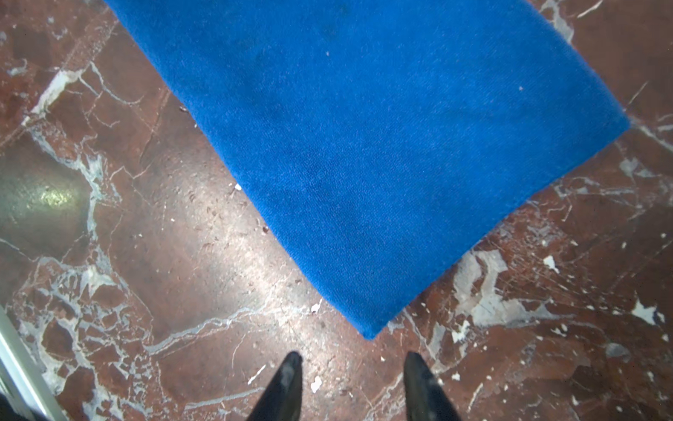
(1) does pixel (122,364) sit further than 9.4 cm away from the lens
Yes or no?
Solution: Yes
